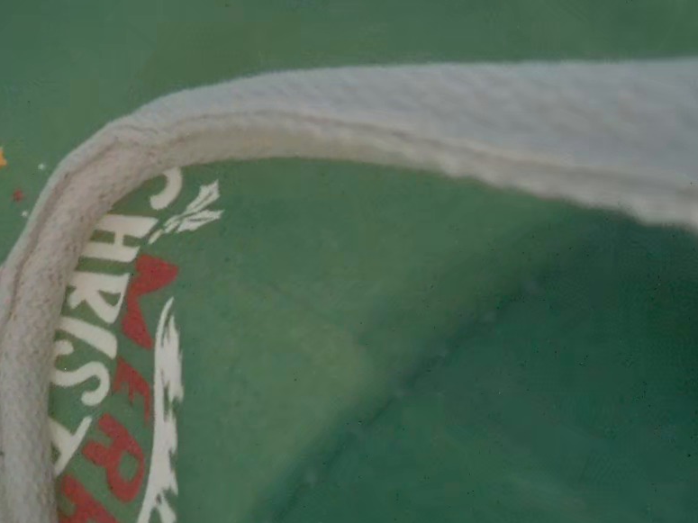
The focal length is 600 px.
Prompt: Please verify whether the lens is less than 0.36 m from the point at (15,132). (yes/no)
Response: Yes.

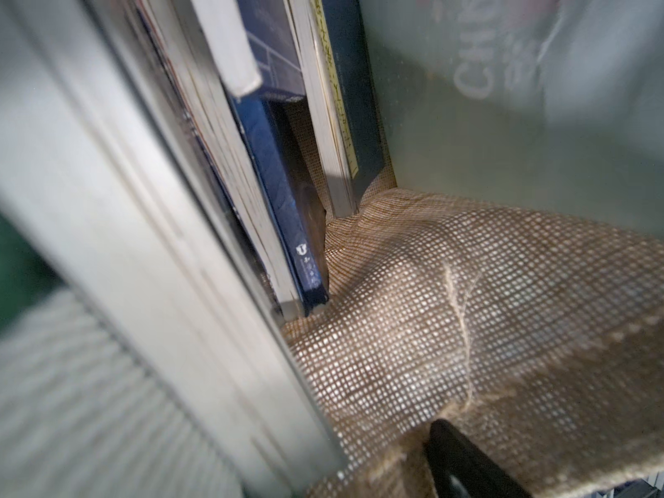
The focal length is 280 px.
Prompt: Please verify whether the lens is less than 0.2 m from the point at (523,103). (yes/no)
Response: Yes.

